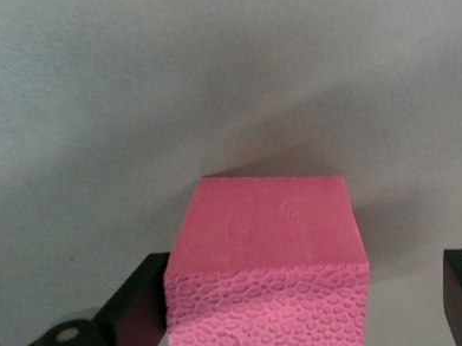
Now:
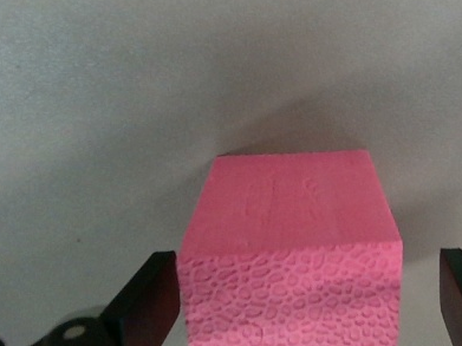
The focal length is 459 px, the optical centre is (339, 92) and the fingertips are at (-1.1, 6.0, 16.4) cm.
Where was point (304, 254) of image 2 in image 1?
[280, 273]
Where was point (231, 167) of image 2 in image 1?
[214, 188]
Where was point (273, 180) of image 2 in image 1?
[254, 202]
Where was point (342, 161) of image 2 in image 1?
[318, 186]
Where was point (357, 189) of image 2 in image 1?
[331, 213]
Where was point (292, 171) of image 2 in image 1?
[272, 195]
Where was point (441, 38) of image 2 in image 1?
[415, 76]
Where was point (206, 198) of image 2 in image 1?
[191, 218]
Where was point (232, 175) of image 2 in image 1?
[215, 196]
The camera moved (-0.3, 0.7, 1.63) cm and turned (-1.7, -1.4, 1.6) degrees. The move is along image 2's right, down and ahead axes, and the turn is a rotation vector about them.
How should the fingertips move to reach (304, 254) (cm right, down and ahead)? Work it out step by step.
Same point in image 1: (280, 273)
Lens distortion: small
With the camera's turn undone = (280, 273) rotated by (1.7, 1.4, -1.6) degrees = (297, 258)
Shift in x = 297 − 304 = -7 px, too small to triangulate
Estimated depth ≈ 12.0 cm
Right of the camera = (x − centre x) × depth / focal length = (304 − 339) × 12.0 / 459 = -0.9 cm
Down from the camera = (y − centre y) × depth / focal length = (254 − 92) × 12.0 / 459 = 4.2 cm
Offset = (right, down, depth) − fingertips = (-0.9, 4.2, 12.0) − (-1.1, 6.0, 16.4) = (0.2, -1.8, -4.4) cm
Between the fingers? no
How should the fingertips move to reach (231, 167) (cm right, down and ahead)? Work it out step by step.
Same point in image 1: (214, 188)
Lens distortion: small, but the point shifts too little to triangulate reliably
Estimated depth ≈ 16.5 cm
Right of the camera = (x − centre x) × depth / focal length = (231 − 339) × 16.5 / 459 = -3.9 cm
Down from the camera = (y − centre y) × depth / focal length = (167 − 92) × 16.5 / 459 = 2.7 cm
Offset = (right, down, depth) − fingertips = (-3.9, 2.7, 16.5) − (-1.1, 6.0, 16.4) = (-2.8, -3.3, 0.1) cm
Between the fingers? no
